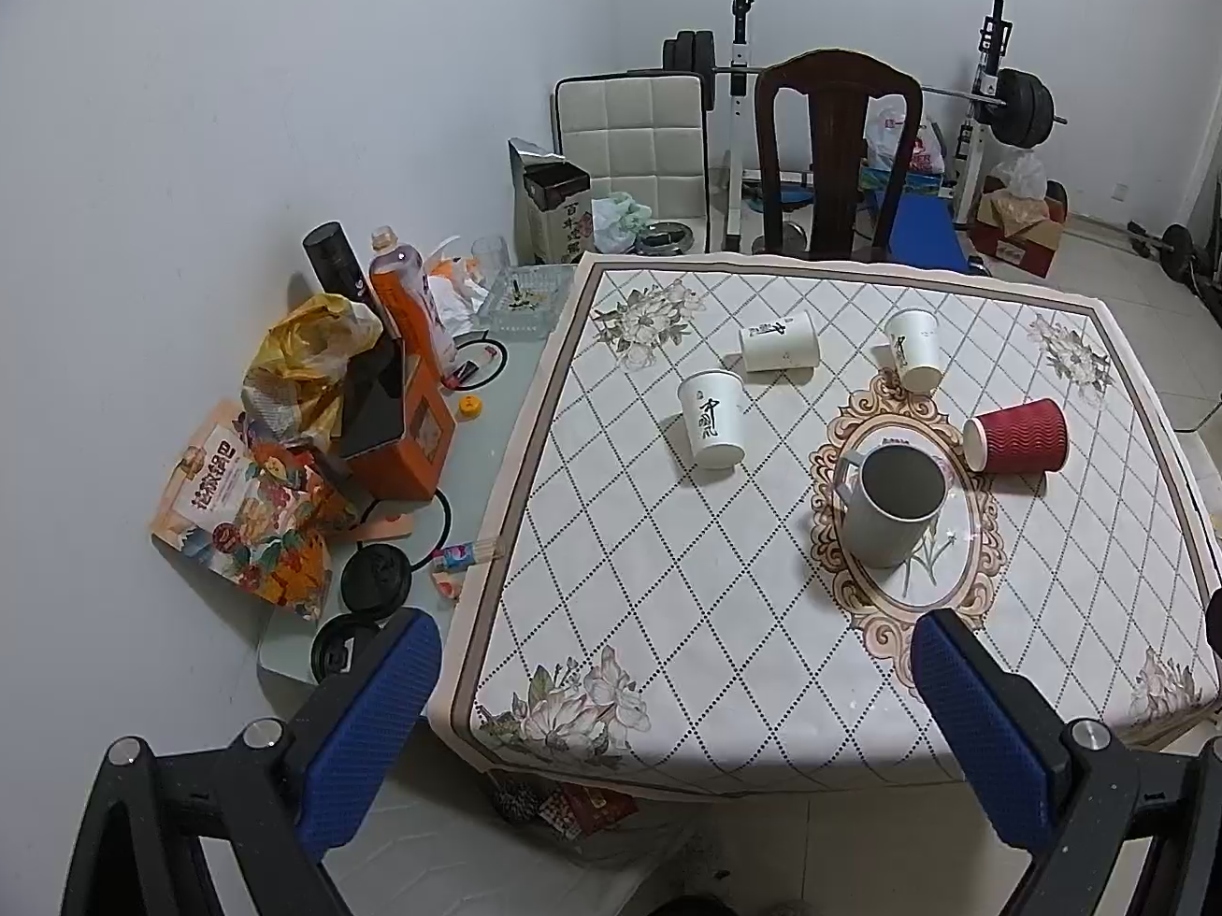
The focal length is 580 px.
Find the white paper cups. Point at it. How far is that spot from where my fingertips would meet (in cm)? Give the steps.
Where the fingertips would meet: at (669, 593), depth ≈ 13.1 cm
White paper cups: at (712, 421), depth ≈ 59.0 cm
Forward = object depth - fingertip depth = 59.0 - 13.1 = 45.9 cm
Right of the fingertips ≈ 4.4 cm
Down from the fingertips ≈ -5.8 cm
Straight-line distance = √(forward² + right² + down²) = √(45.9² + 4.4² + (-5.8)²) = 46.5 cm
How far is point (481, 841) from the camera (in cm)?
55.0
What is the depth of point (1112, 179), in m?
2.048
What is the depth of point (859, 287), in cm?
81.2
